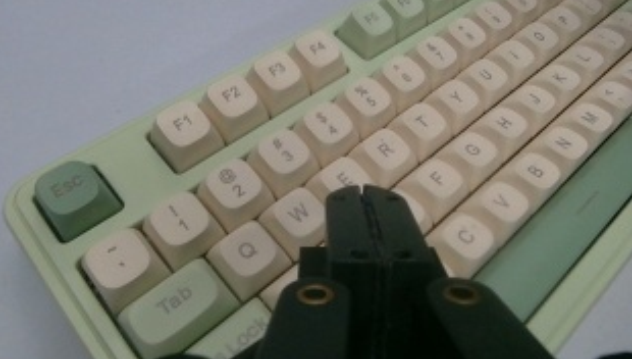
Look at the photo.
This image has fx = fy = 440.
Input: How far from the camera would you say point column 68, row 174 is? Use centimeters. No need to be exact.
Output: 13 cm
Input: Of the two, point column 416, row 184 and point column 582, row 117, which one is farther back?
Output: point column 582, row 117
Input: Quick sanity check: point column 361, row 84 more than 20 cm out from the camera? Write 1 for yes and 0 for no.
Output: 0
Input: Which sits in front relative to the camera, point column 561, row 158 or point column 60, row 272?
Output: point column 60, row 272
